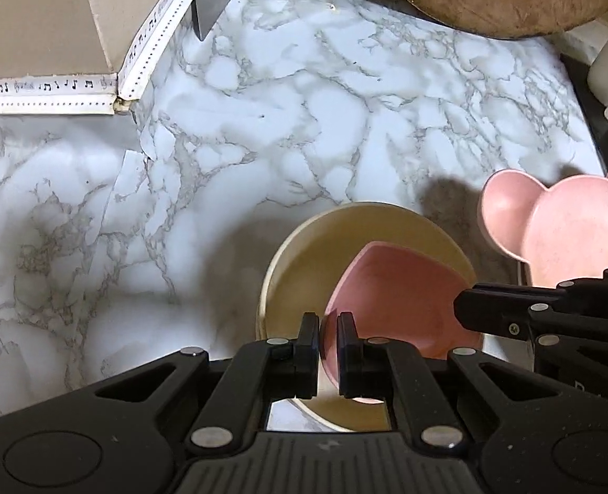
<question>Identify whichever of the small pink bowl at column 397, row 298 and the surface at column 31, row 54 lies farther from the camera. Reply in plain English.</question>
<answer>The surface at column 31, row 54 is deeper.</answer>
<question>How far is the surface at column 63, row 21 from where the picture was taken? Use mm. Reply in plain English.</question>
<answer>It's roughly 189mm from the lens.</answer>
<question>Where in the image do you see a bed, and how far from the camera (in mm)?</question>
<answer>I don't see the bed anywhere in the frame.</answer>
